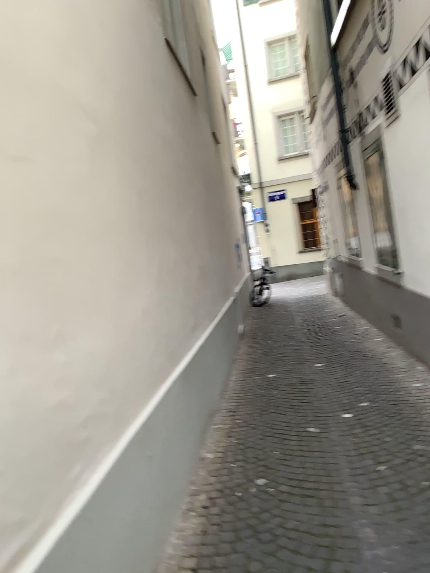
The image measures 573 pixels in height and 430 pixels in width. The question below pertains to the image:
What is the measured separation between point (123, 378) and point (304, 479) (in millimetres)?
1465

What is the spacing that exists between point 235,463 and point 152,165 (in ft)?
6.96

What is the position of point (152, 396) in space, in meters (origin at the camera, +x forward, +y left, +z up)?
(2.63, 0.35, -0.61)

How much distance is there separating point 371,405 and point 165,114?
300cm

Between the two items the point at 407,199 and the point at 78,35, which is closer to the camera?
the point at 78,35

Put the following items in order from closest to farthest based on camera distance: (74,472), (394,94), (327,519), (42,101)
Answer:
(74,472) < (42,101) < (327,519) < (394,94)

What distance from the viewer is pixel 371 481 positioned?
2869mm

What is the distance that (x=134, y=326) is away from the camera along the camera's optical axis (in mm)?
2510

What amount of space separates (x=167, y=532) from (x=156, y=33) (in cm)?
394

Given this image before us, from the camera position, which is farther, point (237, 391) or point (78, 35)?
point (237, 391)

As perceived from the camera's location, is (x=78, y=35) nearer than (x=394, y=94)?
Yes

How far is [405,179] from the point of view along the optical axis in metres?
4.68

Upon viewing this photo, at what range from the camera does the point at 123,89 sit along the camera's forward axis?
2.78m

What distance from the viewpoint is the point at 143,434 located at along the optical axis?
7.71ft

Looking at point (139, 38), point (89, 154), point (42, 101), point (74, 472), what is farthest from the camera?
point (139, 38)

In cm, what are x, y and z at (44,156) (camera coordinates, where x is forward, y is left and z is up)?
(174, 62, 47)

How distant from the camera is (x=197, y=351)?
3943 millimetres

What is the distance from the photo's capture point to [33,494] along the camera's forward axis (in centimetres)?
140

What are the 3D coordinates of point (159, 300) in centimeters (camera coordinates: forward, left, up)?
(308, 37, -10)

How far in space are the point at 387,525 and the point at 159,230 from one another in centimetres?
220

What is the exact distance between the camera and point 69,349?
175 centimetres

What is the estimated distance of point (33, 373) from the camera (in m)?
1.49

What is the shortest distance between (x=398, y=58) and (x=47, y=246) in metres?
3.87
